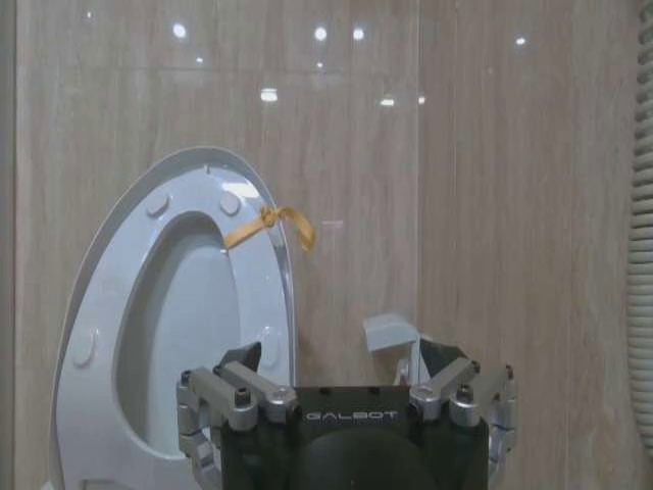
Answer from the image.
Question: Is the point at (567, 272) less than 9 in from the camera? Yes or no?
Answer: No.

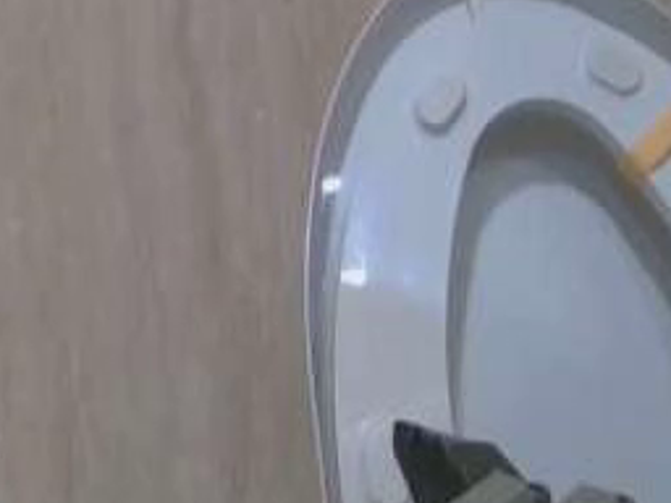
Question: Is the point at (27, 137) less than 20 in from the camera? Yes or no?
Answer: No.

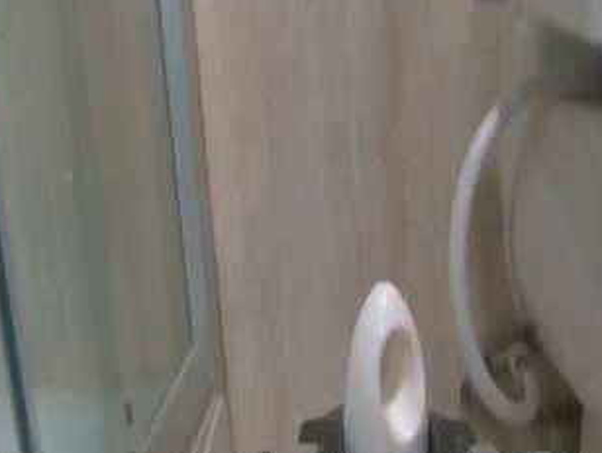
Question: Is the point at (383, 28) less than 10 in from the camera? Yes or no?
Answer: No.

